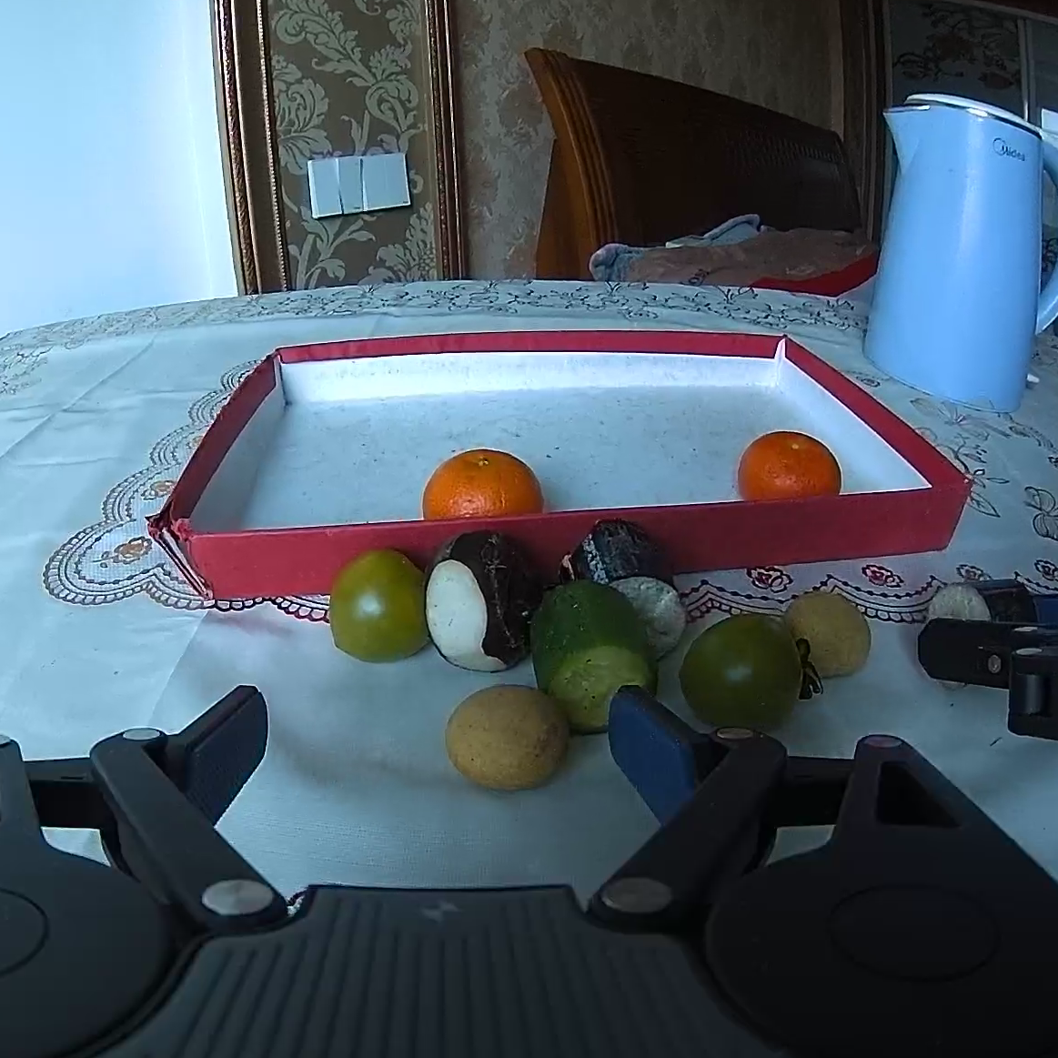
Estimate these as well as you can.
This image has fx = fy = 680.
If I add a logo on one half, which half keeps it off the blue kettle, right or left? Answer: left
To have a horizontal scan of the image reach the blue kettle only after the tan round fruit @ (x=508, y=737), should it begin at the right or left edge? Answer: left
If they were matching objects, which would take up fewer pixels in this wrist-camera shot, the blue kettle or the tan round fruit @ (x=508, y=737)? Answer: the blue kettle
